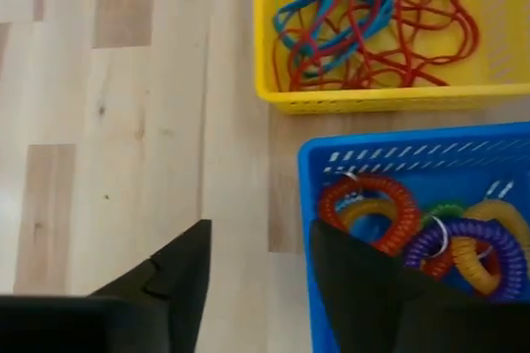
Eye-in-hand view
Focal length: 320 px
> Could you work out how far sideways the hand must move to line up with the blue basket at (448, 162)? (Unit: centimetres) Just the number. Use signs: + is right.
11.1
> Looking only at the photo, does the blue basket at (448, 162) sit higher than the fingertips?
yes
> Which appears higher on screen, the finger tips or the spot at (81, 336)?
the finger tips
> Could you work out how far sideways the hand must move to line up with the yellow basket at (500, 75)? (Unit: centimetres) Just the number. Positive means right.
14.5
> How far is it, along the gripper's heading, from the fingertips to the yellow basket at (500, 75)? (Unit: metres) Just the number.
0.098
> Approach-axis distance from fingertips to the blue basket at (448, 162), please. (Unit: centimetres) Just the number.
7.5
